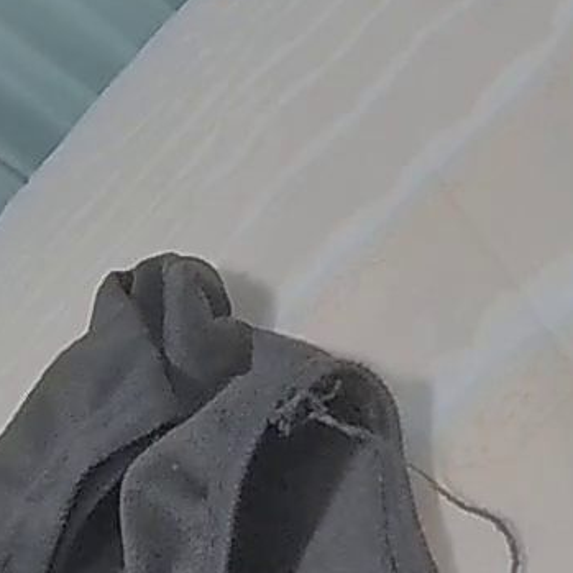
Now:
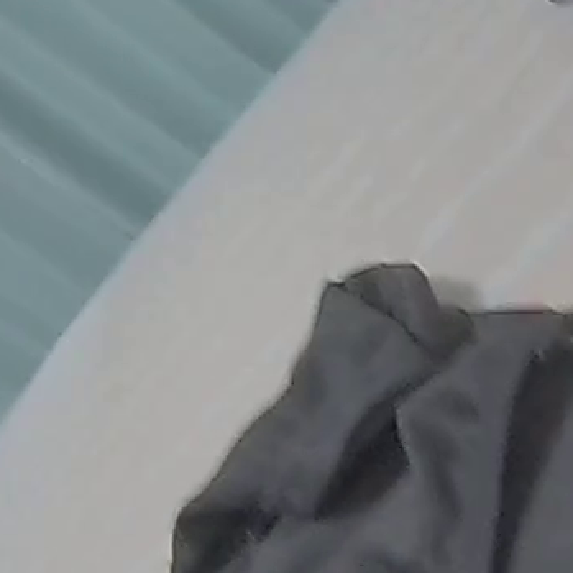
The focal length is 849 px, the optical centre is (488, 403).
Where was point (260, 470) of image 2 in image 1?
out of view
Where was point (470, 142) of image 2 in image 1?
[312, 104]
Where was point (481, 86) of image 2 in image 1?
[338, 37]
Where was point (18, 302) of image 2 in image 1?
out of view
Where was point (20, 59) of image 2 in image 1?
out of view
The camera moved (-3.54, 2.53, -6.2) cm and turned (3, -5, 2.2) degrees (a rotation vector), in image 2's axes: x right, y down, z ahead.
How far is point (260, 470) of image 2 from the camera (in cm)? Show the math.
Same point in image 1: out of view, so can't triangulate
Estimated depth ≈ 26.8 cm
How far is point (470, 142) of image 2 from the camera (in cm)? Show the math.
Same point in image 1: (312, 104)
Lens distortion: too large to triangulate
Estimated depth ≈ 38.6 cm
